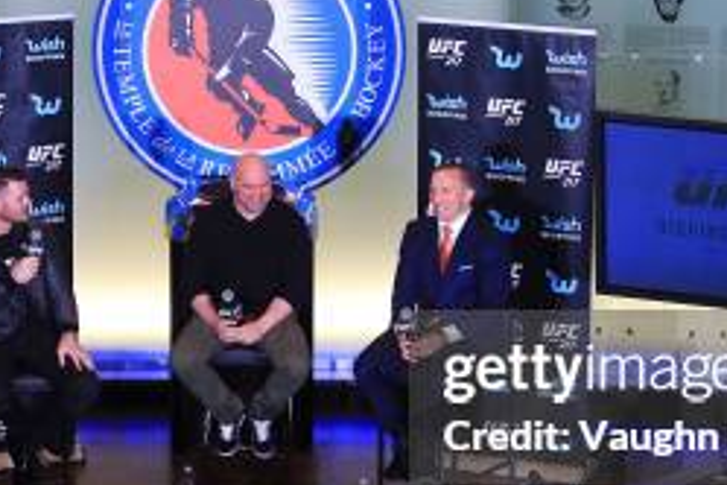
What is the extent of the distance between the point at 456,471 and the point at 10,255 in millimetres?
1991

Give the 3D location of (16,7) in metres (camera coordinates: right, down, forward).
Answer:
(-1.59, -1.07, 12.32)

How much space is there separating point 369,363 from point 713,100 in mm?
2464

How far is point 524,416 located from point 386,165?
2089 millimetres

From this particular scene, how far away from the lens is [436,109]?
11.8m

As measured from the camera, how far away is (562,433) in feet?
36.0

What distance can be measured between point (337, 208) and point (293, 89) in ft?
1.99

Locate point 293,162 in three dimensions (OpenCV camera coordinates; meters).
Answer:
(-0.32, -0.37, 12.40)

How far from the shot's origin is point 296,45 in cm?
1238

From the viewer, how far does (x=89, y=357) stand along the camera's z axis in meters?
11.5

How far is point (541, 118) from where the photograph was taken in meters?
11.6

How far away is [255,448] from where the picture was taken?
37.5 ft

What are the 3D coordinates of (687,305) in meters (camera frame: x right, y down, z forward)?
(1.33, 0.26, 11.23)

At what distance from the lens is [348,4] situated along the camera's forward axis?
12352 millimetres

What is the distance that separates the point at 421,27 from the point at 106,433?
2.31 m

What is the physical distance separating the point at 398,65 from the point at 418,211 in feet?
2.61

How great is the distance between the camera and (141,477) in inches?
448

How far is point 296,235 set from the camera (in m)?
11.1
